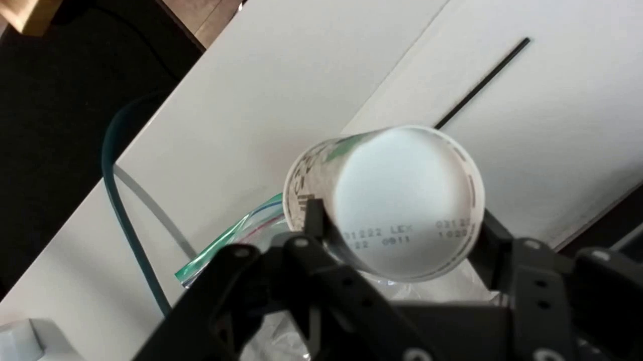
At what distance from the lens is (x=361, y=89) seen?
285 mm

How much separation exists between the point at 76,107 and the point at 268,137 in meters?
1.376

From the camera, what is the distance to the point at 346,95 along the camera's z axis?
28.8cm

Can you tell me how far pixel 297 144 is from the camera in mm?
308

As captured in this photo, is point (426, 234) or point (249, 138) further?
point (249, 138)

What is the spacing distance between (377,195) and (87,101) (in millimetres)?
1516

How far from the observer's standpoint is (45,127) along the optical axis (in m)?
1.408

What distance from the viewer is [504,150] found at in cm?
27.4

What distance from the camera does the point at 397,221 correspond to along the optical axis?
5.59 inches

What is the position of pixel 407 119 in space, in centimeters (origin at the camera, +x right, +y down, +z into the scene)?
(6.4, -4.9, 28.3)

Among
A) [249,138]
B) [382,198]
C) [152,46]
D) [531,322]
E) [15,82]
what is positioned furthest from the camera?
[15,82]

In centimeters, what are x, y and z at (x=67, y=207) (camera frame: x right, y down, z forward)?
(-103.7, 10.3, 149.2)

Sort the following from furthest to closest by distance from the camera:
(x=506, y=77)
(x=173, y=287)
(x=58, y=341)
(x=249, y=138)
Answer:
(x=58, y=341) > (x=173, y=287) > (x=249, y=138) > (x=506, y=77)

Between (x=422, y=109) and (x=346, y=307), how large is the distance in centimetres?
22.2

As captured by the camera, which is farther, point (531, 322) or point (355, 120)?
point (355, 120)

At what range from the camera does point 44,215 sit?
1.532m

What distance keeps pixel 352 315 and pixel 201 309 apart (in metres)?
0.037

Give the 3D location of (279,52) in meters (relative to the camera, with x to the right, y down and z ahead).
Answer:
(-0.035, -0.102, 0.291)

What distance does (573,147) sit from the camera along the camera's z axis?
0.264 m

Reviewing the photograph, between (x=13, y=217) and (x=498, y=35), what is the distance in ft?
6.451

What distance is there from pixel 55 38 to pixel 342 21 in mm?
1464

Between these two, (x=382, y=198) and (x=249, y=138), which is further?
(x=249, y=138)

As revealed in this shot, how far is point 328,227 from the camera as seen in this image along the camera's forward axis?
147 mm
